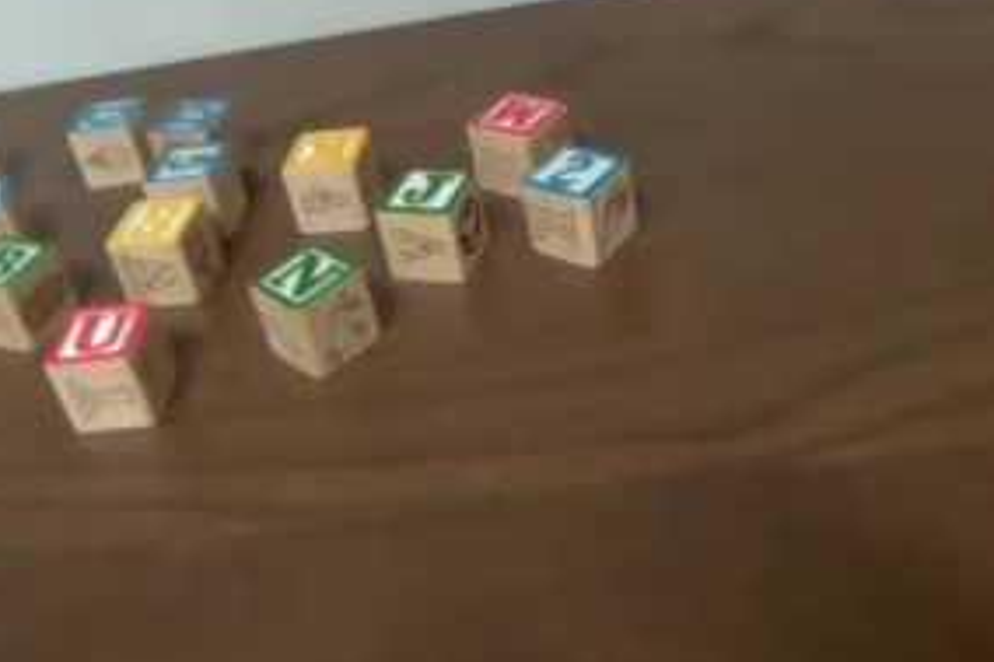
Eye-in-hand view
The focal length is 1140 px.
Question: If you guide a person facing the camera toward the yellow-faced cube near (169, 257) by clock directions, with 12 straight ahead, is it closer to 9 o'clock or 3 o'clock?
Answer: 3 o'clock

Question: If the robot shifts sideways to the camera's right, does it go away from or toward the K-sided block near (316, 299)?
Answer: away from

